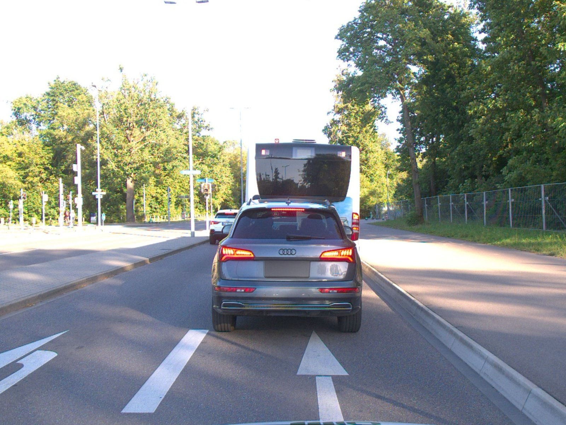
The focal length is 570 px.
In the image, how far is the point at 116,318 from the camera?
827 centimetres

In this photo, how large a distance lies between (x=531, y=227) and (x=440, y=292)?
17.4m

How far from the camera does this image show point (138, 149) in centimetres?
6900

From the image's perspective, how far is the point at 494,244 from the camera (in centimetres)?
1949

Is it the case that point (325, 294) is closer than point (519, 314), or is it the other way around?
point (325, 294)

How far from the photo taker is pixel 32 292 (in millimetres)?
9827

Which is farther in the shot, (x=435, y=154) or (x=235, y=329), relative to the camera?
(x=435, y=154)

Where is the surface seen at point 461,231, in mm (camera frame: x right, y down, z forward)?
(8279, 830, 26253)

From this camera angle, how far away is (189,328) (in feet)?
24.5

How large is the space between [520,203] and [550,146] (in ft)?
9.53

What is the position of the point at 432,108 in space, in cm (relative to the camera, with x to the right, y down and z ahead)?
(1147, -760, 4329)

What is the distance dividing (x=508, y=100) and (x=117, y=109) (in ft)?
168

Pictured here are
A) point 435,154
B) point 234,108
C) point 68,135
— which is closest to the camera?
point 435,154

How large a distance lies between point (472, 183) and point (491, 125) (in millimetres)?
7283

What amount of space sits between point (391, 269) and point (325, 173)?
263 centimetres

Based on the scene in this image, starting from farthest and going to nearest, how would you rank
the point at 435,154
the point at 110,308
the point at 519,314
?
the point at 435,154 > the point at 110,308 > the point at 519,314

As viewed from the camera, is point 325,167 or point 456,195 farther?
point 456,195

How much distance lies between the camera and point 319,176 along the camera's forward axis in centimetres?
1239

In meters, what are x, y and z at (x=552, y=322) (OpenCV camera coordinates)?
(3.19, 1.24, 6.66)

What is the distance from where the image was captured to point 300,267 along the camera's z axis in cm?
658

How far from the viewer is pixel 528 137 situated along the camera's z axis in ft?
91.0

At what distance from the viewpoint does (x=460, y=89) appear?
38779 mm

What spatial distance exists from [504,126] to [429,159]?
58.9 feet
